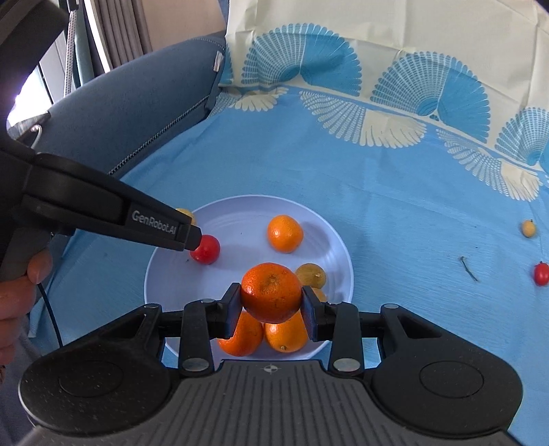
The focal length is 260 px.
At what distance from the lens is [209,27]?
625 millimetres

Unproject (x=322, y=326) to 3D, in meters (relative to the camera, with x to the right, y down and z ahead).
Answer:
(0.019, 0.036, 0.092)

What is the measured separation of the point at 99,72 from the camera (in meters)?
0.56

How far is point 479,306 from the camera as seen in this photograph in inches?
7.80

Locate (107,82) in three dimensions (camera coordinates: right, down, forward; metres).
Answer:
(-0.271, -0.245, 0.309)

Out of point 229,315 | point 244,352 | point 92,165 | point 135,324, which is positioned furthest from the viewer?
point 92,165

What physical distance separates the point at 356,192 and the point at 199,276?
21.4cm

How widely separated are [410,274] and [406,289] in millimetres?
20

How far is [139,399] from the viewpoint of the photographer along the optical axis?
0.134 feet

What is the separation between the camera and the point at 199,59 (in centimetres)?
43.6

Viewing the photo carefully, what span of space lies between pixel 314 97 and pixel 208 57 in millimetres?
249

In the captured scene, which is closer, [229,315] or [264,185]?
[229,315]

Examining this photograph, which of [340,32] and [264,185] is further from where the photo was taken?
[340,32]

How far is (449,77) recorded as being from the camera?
13.51 inches

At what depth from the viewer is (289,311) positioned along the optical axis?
0.406 feet

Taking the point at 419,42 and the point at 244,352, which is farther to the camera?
the point at 419,42

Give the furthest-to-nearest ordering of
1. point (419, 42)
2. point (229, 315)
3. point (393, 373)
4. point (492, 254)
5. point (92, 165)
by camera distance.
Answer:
point (419, 42) → point (92, 165) → point (492, 254) → point (229, 315) → point (393, 373)

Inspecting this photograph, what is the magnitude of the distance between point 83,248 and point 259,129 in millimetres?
332

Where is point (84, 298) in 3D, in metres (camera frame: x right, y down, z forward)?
(-0.217, 0.079, 0.232)

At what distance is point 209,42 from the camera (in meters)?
0.47

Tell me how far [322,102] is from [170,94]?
281mm

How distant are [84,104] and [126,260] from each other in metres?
0.25

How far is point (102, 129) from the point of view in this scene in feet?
0.96
